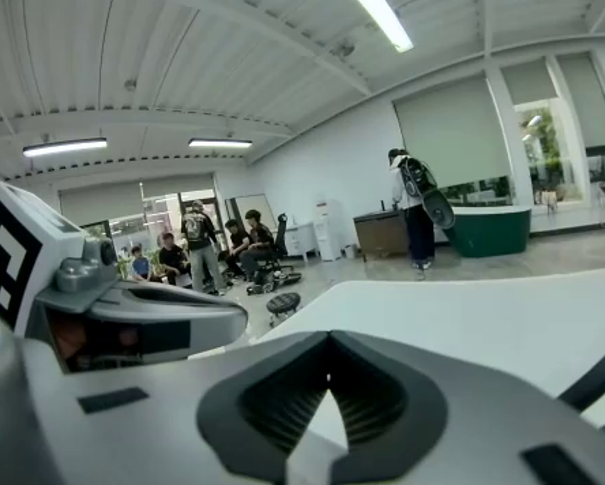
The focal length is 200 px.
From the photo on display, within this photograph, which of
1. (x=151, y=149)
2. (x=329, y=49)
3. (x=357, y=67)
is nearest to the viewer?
(x=329, y=49)

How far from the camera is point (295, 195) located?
4.533 m

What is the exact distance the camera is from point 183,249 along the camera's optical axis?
4.176m

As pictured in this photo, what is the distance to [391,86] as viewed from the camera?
95.36 inches

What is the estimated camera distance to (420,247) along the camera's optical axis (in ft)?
7.038

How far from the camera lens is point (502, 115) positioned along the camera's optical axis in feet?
5.704

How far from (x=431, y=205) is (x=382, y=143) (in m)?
1.694

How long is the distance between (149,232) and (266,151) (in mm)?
3129

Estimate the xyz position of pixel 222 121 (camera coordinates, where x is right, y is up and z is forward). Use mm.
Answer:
(-1304, 1867, 2896)

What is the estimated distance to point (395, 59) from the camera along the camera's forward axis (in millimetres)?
2021

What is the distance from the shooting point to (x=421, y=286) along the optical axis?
797mm

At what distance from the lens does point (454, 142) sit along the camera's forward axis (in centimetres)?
238.2

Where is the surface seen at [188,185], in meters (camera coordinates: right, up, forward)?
(-2.653, 1.261, 4.448)

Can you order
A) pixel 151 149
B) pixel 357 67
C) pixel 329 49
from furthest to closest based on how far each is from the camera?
pixel 151 149 → pixel 357 67 → pixel 329 49

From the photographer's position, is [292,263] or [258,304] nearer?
[258,304]

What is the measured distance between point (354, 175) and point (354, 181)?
12.4 cm

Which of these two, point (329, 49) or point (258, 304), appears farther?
point (258, 304)

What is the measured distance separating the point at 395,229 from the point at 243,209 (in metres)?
3.487

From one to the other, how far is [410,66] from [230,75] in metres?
2.503

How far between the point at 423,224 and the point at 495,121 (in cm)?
203.7

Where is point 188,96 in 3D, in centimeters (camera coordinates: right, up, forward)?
(-152.6, 183.6, 216.8)

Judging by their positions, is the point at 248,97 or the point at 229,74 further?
the point at 248,97

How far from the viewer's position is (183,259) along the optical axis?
4.071 metres
